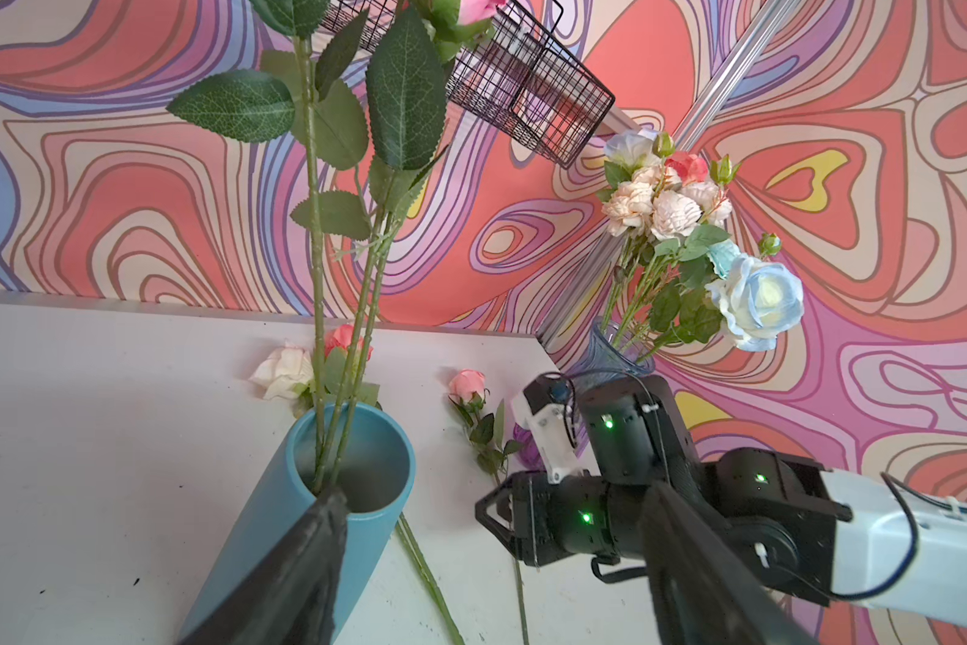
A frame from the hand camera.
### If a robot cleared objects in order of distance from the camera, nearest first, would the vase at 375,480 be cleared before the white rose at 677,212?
yes

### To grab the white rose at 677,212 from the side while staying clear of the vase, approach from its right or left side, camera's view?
right

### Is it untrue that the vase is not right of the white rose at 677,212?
no

